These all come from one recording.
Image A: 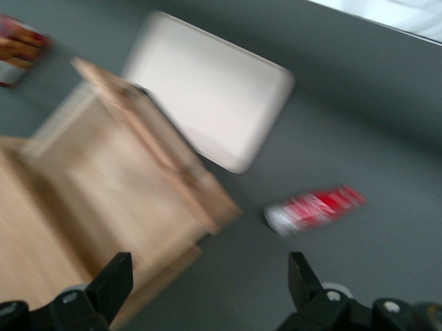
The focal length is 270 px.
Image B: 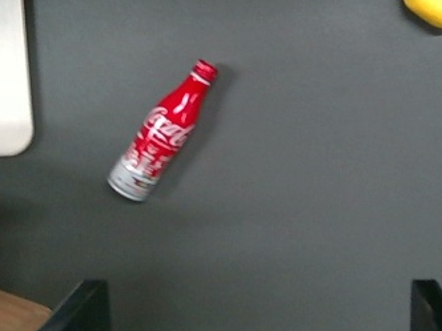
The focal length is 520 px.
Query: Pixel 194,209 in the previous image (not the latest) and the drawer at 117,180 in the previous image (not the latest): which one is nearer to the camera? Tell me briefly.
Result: It looks like pixel 194,209 in the previous image (not the latest) is nearer.
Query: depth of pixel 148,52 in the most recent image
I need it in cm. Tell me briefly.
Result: Pixel 148,52 in the most recent image sits about 66.1 cm away.
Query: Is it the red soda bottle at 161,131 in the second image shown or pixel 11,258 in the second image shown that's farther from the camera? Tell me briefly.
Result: Pixel 11,258 in the second image shown is deeper.
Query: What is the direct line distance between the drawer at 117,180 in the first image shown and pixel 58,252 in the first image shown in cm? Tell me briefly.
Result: Straight line: 11.9 cm.
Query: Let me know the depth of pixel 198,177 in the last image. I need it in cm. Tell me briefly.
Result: Approximately 67.1 cm.
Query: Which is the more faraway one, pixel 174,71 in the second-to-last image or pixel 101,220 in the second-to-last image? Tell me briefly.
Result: Pixel 174,71 in the second-to-last image is more distant.
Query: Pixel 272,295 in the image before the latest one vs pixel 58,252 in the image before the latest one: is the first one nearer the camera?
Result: no
